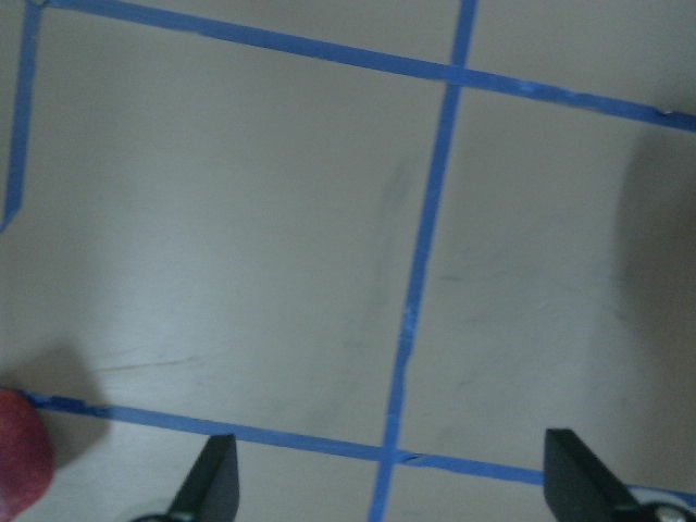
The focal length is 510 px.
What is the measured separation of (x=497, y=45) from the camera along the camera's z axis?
0.291 m

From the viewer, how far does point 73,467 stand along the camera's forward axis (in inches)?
12.41

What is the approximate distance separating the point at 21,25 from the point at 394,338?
0.917ft

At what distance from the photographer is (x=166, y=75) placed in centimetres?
28.7

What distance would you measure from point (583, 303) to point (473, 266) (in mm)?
73

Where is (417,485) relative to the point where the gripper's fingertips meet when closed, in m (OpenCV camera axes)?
(0.031, 0.086, 0.162)

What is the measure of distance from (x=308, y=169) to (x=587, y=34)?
180 millimetres

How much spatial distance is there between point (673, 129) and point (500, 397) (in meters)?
0.192

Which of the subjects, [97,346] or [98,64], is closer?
[98,64]

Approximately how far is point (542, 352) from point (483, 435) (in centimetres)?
6.4

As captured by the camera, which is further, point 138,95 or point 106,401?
point 106,401

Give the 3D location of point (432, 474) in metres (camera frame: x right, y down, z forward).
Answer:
(0.052, 0.136, 0.322)

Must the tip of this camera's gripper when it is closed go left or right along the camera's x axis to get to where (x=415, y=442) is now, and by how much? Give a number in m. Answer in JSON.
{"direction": "right", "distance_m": 0.030}

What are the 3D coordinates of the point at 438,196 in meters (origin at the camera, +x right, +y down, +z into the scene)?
(0.053, -0.038, 0.300)

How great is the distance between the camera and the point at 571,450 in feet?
0.423

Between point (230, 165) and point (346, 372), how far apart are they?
14.2 cm

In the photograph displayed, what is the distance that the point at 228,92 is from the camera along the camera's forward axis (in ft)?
0.950

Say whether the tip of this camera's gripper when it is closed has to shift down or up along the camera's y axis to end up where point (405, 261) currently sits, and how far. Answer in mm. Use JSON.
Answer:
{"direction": "up", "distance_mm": 57}

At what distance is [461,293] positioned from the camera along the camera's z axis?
0.308m

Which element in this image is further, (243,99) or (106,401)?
(106,401)

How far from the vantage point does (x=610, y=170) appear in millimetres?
301

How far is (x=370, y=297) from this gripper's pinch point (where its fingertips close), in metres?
0.151

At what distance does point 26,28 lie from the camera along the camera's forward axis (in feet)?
0.923

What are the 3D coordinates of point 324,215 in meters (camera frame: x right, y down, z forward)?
(-0.015, -0.027, 0.299)

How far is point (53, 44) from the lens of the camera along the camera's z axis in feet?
0.930
